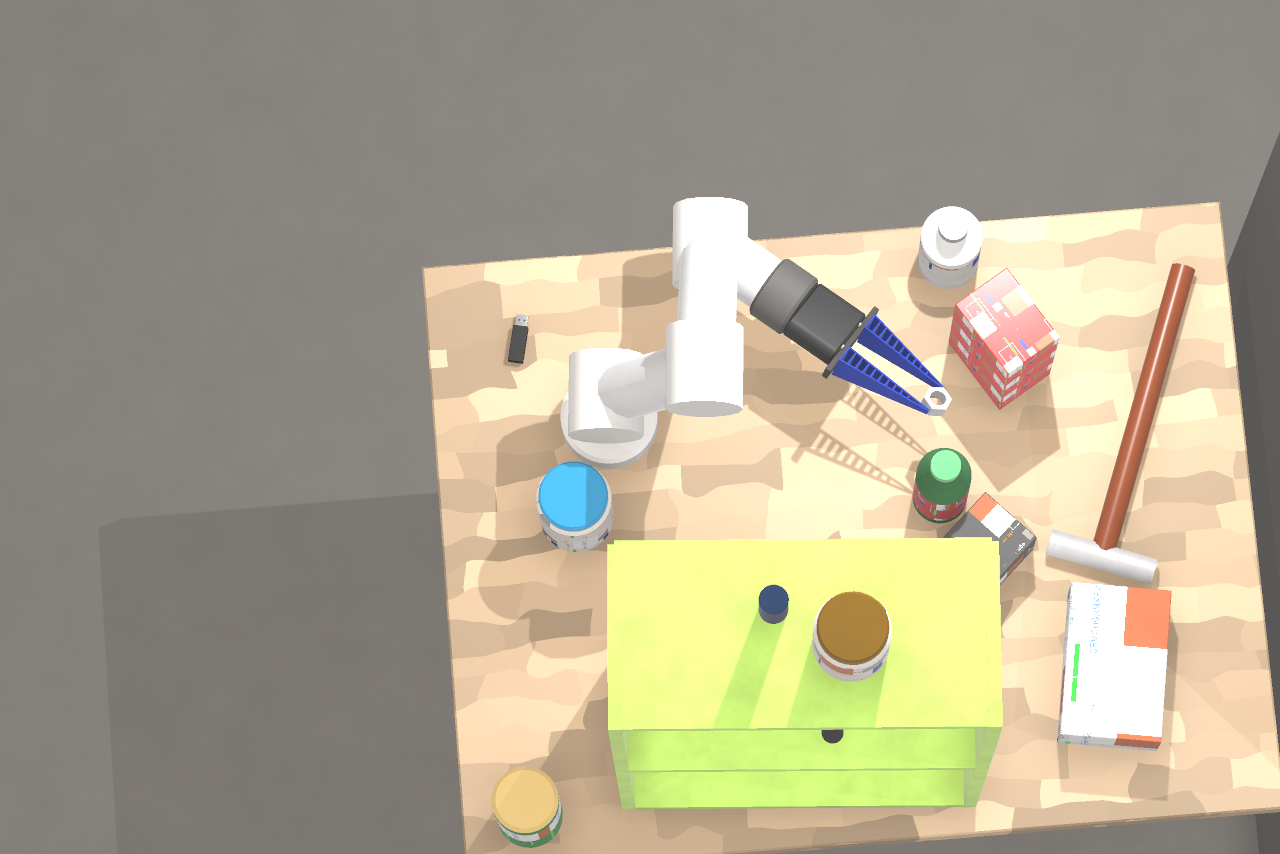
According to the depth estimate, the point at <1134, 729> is 4.98 m from the camera.
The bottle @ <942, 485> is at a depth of 4.96 m.
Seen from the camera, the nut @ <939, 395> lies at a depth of 5.00 m.
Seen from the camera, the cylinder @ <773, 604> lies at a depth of 4.48 m.
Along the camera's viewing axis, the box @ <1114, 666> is 4.99 m out.
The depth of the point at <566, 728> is 5.05 m.
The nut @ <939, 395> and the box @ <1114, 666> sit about 0.32 m from each other.
